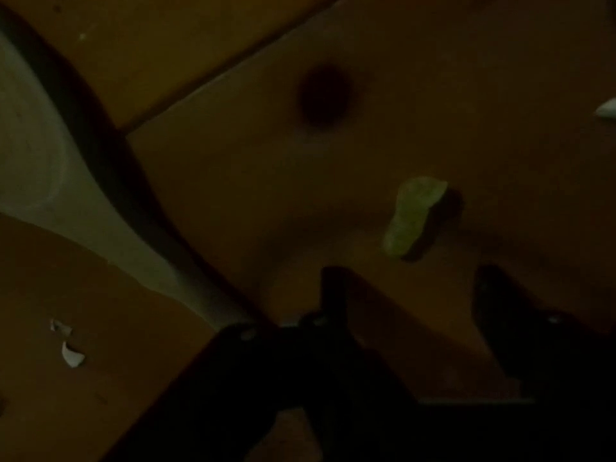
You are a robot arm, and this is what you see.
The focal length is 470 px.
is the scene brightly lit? no, it's quite dark
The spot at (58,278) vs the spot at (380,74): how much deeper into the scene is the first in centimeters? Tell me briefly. by 4.1 centimetres
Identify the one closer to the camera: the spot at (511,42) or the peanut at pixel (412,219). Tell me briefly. It's the spot at (511,42).
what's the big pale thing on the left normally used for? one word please stirring
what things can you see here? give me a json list ["wooden spoon", "peanut-shaped object", "small pale fragments", "wooden surface", "dark gripper"]
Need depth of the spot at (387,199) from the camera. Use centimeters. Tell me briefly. It's about 15.2 centimetres away.
